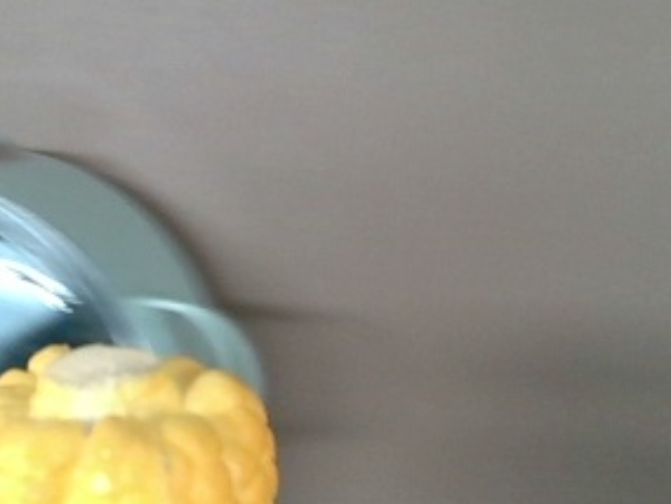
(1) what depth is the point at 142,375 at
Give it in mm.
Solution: around 137 millimeters
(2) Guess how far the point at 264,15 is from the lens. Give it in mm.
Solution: around 469 millimeters
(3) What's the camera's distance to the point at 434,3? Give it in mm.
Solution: around 464 millimeters
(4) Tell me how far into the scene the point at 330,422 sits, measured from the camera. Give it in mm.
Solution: around 497 millimeters
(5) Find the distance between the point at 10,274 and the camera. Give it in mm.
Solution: around 472 millimeters
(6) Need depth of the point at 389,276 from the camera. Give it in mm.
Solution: around 484 millimeters
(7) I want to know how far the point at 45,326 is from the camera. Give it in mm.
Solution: around 473 millimeters
